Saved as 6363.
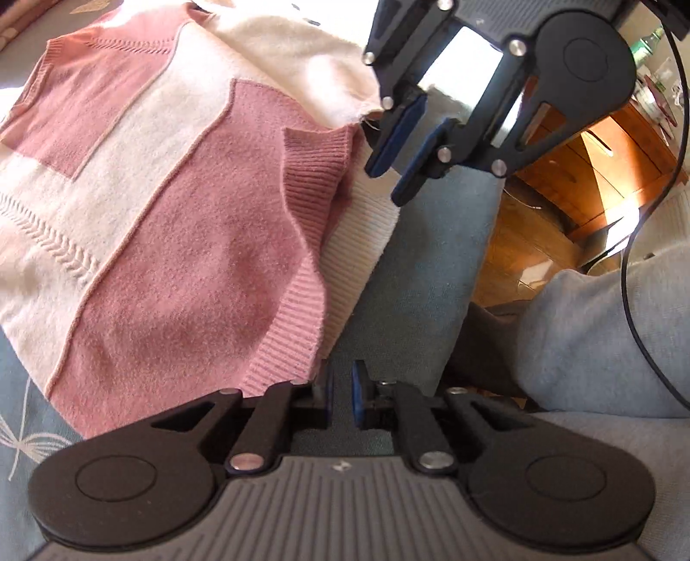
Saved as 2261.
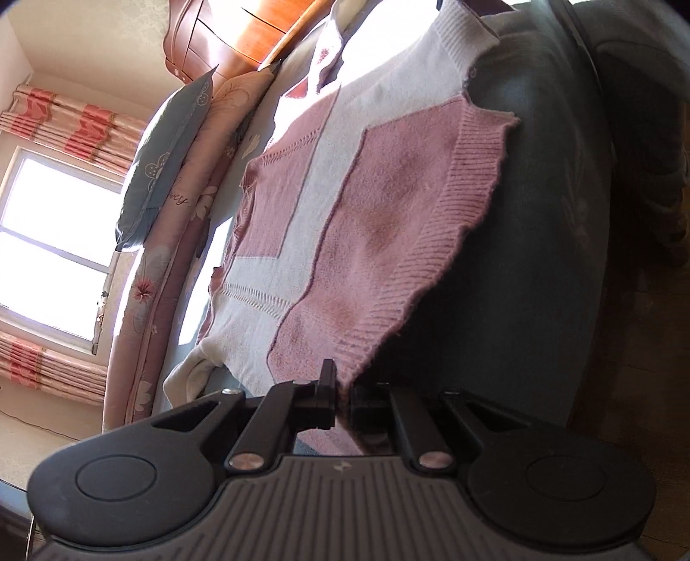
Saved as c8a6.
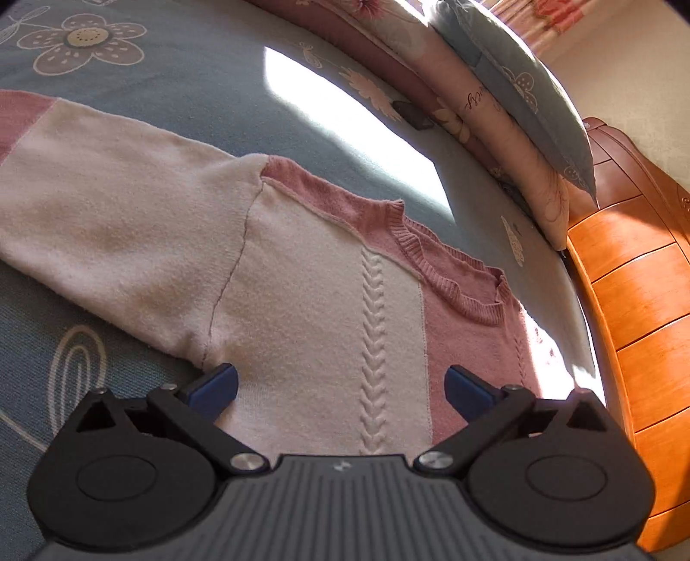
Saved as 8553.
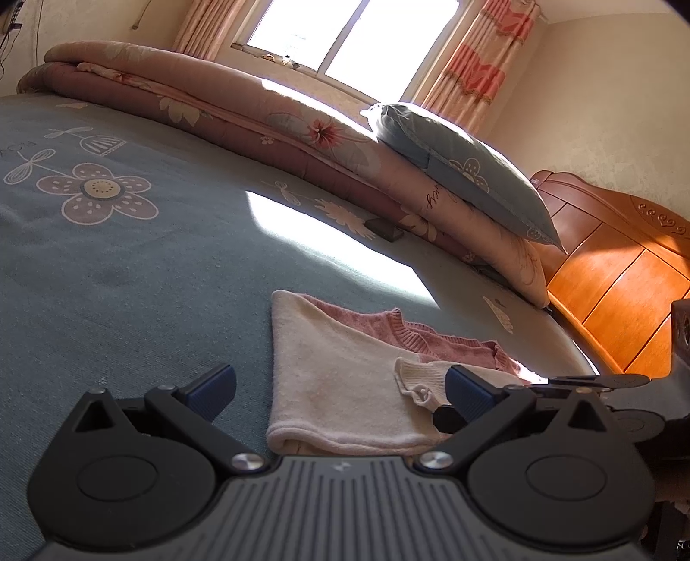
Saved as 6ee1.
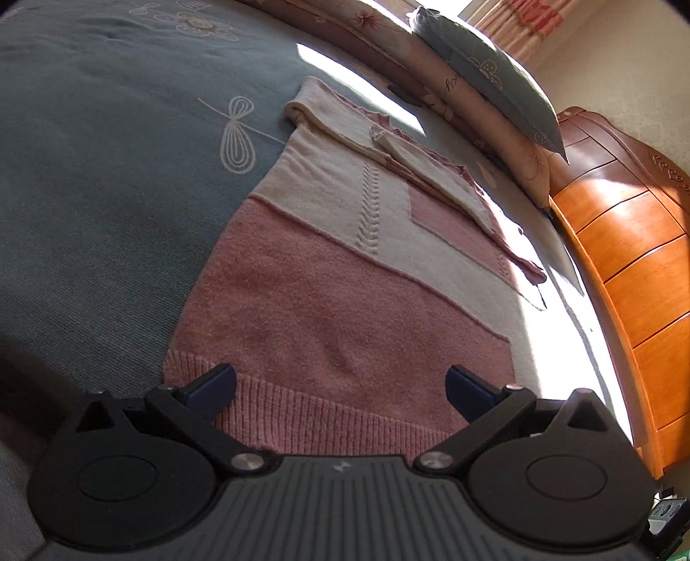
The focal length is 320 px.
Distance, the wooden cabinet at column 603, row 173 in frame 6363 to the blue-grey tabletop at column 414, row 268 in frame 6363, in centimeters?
141.2
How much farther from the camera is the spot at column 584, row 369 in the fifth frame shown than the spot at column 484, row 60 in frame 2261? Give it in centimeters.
27.1
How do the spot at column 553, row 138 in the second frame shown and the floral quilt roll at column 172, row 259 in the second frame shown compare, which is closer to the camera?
spot at column 553, row 138 in the second frame shown
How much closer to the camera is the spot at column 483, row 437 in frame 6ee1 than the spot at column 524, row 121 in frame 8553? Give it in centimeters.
175.2
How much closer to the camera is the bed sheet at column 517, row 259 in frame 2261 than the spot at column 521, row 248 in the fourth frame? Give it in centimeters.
80.2
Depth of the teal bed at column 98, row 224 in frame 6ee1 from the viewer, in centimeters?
14.5
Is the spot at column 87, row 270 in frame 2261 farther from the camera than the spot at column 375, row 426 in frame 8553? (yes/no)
Yes
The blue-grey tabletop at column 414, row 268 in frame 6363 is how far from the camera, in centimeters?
22.6
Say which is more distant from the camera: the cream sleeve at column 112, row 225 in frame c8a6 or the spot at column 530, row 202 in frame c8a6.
spot at column 530, row 202 in frame c8a6
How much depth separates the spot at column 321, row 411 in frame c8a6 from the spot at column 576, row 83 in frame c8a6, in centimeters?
111.2
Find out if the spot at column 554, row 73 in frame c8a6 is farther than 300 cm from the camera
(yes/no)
No
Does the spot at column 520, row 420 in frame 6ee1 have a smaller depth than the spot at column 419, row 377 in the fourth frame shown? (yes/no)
Yes
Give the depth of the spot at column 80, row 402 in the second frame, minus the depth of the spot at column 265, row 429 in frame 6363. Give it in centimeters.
185.4
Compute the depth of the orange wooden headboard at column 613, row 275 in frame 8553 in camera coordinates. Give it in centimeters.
85.8
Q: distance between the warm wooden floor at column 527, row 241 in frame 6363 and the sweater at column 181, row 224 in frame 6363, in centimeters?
147.6
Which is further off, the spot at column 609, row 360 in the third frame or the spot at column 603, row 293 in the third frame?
spot at column 603, row 293 in the third frame
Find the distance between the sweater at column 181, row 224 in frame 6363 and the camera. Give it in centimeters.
18.8
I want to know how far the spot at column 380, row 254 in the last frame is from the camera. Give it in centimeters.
27.5
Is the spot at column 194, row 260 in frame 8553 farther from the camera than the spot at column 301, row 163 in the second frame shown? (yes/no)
No
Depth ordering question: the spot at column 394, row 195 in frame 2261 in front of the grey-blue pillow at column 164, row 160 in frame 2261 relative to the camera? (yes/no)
Yes
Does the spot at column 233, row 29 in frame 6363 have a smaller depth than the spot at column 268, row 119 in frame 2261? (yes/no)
Yes
